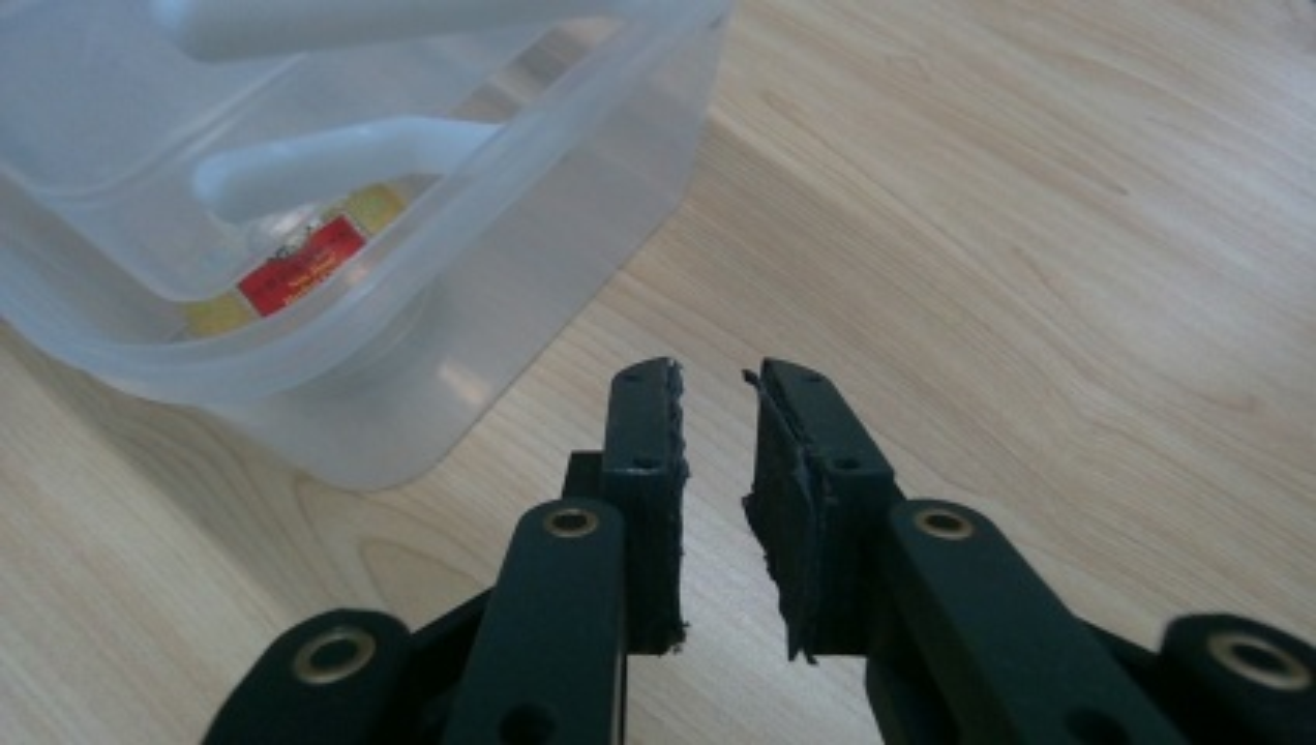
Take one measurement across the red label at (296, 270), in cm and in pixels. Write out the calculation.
True size ≈ 3.5 cm
Endpoints: (251, 301), (355, 232)
Size in pixels = √((355 − 251)² + (301 − 232)²) = 125 px
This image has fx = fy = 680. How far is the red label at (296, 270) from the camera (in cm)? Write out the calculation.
Depth = focal length × true size / size in pixels = 680 × 3.5 / 125 = 19.0 cm
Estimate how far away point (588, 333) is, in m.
0.227
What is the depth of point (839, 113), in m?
0.276
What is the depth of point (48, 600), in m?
0.180
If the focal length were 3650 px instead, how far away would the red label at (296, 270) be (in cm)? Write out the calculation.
Depth = focal length × true size / size in pixels = 3650 × 3.5 / 125 = 102.2 cm
